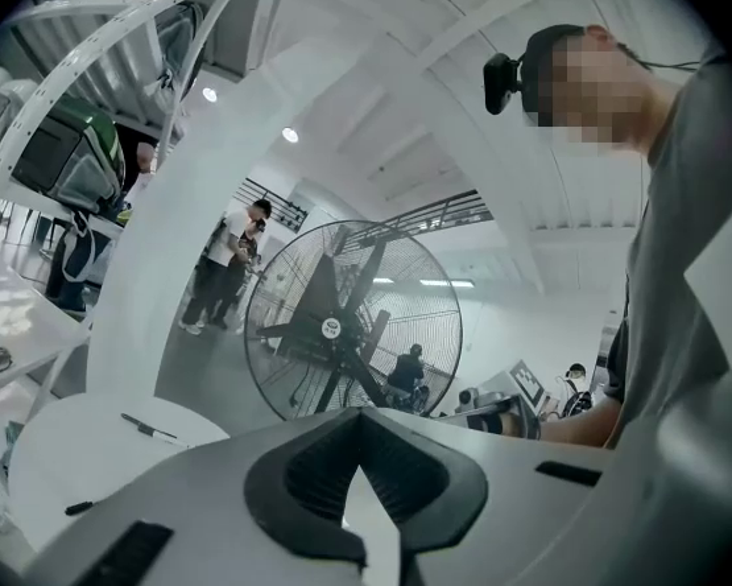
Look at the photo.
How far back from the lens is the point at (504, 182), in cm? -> Around 158.7 cm.
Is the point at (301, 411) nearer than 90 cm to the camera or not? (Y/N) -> Y.
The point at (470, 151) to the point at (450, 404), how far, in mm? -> Roughly 3271 mm in a straight line.
